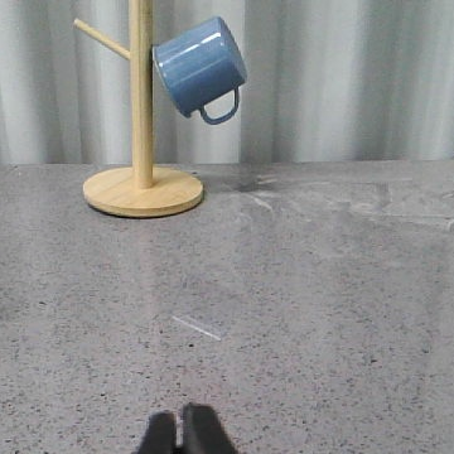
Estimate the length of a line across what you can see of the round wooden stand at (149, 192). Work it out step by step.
Real span ≈ 12.3 cm
Edge pixels: (83, 192), (202, 192)
Span in the image = 202 − 83 = 119 px
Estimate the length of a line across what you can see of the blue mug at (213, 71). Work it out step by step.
Real span ≈ 7.7 cm
Edge pixels: (169, 93), (242, 58)
Span in the image = √((242 − 169)² + (93 − 58)²) = 81 px
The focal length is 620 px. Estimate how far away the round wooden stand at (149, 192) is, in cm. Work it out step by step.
Distance from the camera = focal length × real span / span in the image = 620 × 12.3 / 119 = 64.1 cm
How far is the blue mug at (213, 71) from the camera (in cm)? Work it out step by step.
Distance from the camera = focal length × real span / span in the image = 620 × 7.7 / 81 = 58.9 cm
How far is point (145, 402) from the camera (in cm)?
35.5
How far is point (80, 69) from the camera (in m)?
0.754
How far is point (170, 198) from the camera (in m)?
0.627
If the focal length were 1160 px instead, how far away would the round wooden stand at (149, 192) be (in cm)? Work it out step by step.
Distance from the camera = focal length × real span / span in the image = 1160 × 12.3 / 119 = 119.9 cm
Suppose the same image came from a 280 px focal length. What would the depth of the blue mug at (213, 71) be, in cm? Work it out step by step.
Distance from the camera = focal length × real span / span in the image = 280 × 7.7 / 81 = 26.6 cm
